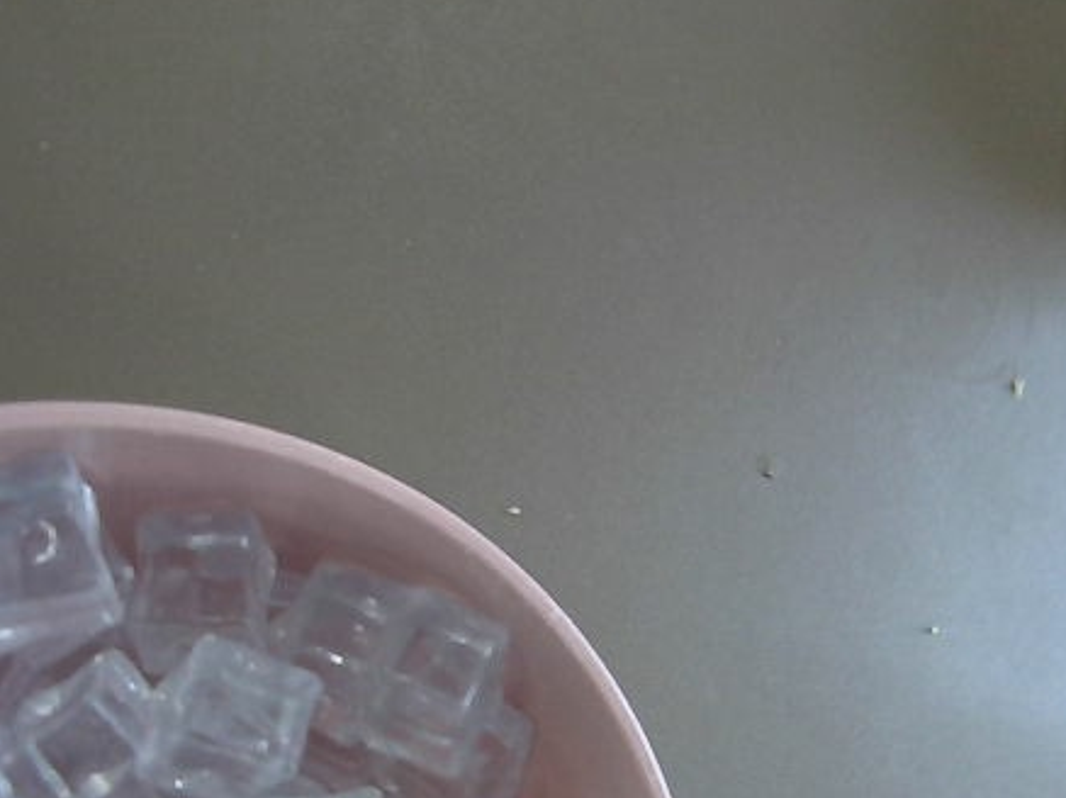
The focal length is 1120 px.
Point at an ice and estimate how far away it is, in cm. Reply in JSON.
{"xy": [208, 563], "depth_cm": 19.4}
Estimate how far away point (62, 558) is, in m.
0.176
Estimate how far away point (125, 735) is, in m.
0.198
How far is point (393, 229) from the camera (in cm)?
27.6
